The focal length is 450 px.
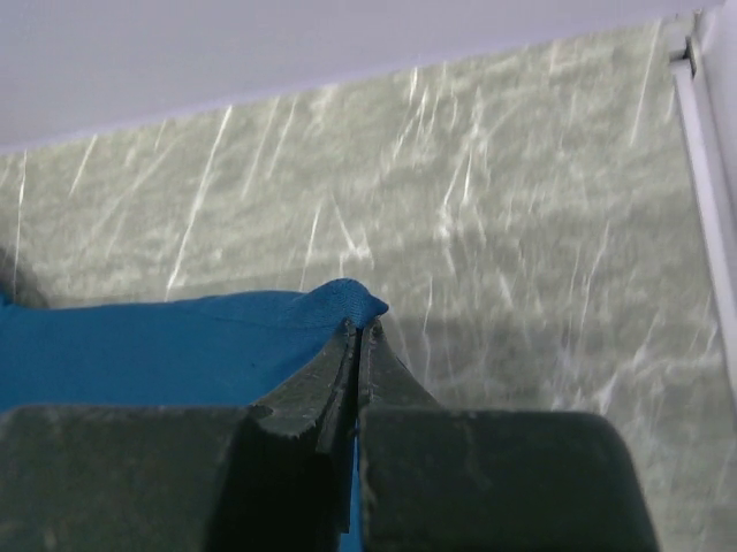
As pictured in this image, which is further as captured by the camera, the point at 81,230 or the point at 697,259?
the point at 81,230

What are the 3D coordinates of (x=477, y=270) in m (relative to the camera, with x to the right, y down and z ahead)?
(0.064, -0.002, 0.290)

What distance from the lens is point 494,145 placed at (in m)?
0.306

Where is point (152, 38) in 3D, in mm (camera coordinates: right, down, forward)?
(-162, -169, 322)

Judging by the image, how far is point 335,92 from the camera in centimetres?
35.6

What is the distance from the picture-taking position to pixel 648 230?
0.265 metres

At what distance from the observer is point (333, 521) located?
0.234 ft

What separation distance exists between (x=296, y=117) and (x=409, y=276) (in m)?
0.164

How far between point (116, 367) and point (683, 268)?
0.399 meters

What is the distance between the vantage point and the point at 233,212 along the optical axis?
0.358 metres

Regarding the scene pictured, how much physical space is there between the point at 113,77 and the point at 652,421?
0.450m

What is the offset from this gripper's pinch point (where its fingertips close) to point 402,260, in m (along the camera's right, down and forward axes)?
(0.022, -0.027, 0.157)

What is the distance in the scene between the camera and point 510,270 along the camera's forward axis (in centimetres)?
28.4

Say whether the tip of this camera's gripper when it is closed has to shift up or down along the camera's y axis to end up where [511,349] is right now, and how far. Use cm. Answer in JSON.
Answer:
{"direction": "down", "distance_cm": 2.7}

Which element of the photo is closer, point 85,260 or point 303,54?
point 303,54

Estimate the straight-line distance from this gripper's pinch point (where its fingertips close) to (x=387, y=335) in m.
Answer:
0.150

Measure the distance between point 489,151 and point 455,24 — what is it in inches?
3.54

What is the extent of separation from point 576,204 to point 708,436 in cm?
14.6

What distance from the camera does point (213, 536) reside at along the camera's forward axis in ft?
0.099

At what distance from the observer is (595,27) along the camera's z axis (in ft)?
0.989

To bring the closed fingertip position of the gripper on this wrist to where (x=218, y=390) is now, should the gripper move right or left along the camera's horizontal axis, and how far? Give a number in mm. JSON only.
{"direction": "left", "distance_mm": 108}

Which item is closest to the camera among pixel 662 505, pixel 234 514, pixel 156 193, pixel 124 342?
pixel 234 514

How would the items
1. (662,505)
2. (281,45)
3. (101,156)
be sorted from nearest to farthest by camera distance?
(662,505), (281,45), (101,156)

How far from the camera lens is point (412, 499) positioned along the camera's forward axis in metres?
0.030

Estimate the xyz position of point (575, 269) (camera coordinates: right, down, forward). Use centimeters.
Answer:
(12.0, -0.2, 27.3)

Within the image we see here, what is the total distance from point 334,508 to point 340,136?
1.023 ft

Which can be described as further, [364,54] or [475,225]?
[364,54]
